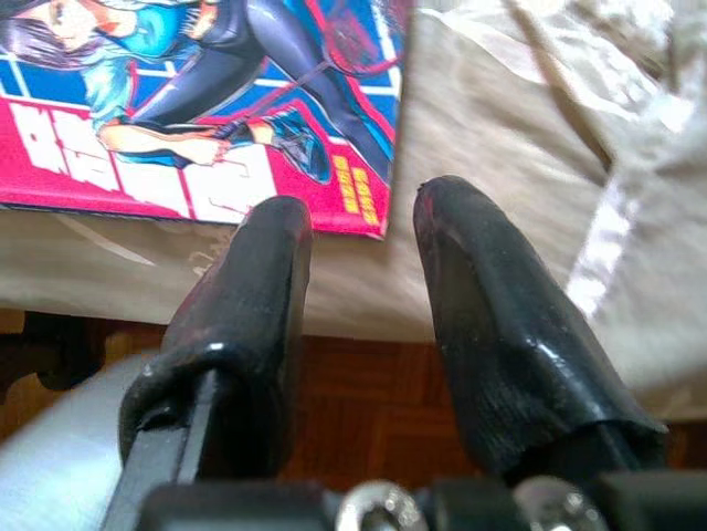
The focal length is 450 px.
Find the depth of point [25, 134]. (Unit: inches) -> 8.7 in
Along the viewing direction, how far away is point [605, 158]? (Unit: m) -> 0.196 m
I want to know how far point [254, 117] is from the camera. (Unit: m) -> 0.216 m
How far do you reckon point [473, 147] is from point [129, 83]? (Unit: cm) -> 17.9 cm
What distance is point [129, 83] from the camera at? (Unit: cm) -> 21.5 cm
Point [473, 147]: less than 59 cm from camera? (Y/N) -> Y
